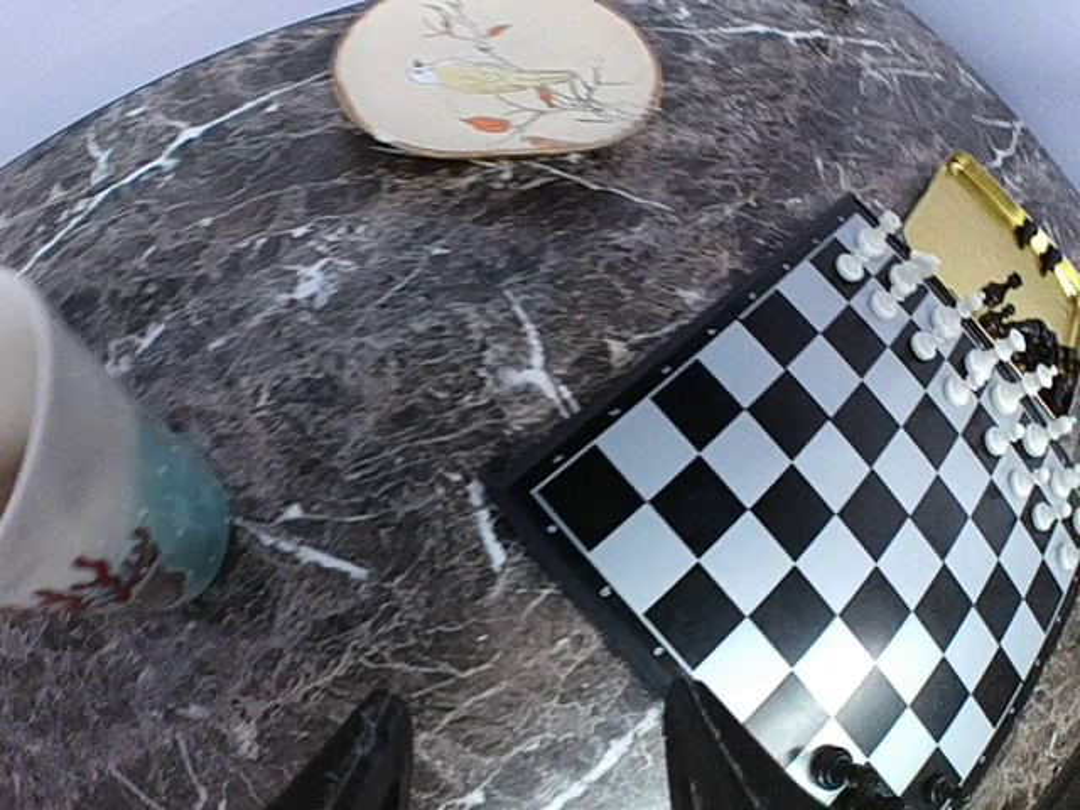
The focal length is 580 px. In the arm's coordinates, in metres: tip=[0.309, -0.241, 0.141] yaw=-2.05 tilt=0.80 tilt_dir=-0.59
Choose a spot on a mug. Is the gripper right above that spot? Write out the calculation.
Mug: pixel (113, 513)
Spot straight below the gripper: (502, 666)
Gap right in the image: about -0.112 m
Gap up in the image: about 0.038 m
Image right, in the arm's axes = (cos(yaw), sin(yaw)) = (cos(-2.05), sin(-2.05)) = (-0.461, -0.887)
Image up, in the arm's axes = (-sin(yaw), cos(yaw)) = (0.887, -0.461)
Move = gap right * image right + gap up * image up = -0.112 * (-0.461, -0.887) + 0.038 * (0.887, -0.461) = (0.085, 0.082) m
Goal = tip + move = (0.309, -0.241) + (0.085, 0.082) = (0.394, -0.159) m
Length of the move = sqrt(0.085^2 + 0.082^2) = 0.118 m
Lined up (within 0.02 m)? 0.118 >= 0.02, so no
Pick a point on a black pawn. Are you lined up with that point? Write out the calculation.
Black pawn: pixel (996, 291)
Spot straight below the gripper: (502, 666)
Gap right in the image: about 0.334 m
Gap up in the image: about 0.195 m
Image right, in the arm's axes = (cos(yaw), sin(yaw)) = (cos(-2.05), sin(-2.05)) = (-0.461, -0.887)
Image up, in the arm's axes = (-sin(yaw), cos(yaw)) = (0.887, -0.461)
Move = gap right * image right + gap up * image up = 0.334 * (-0.461, -0.887) + 0.195 * (0.887, -0.461) = (0.019, -0.386) m
Goal = tip + move = (0.309, -0.241) + (0.019, -0.386) = (0.328, -0.627) m
Length of the move = sqrt(0.019^2 + (-0.386)^2) = 0.386 m
Lined up (within 0.02 m)? 0.386 >= 0.02, so no
